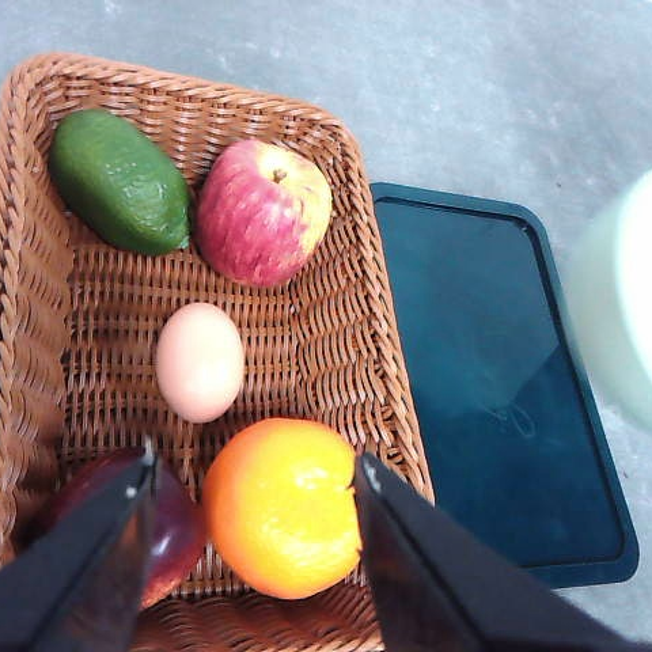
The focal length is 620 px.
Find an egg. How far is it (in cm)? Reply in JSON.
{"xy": [201, 363], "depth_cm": 29.1}
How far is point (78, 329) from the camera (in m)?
0.316
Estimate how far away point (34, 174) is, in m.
0.303
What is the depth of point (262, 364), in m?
0.349
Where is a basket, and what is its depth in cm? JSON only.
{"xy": [16, 341], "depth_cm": 25.5}
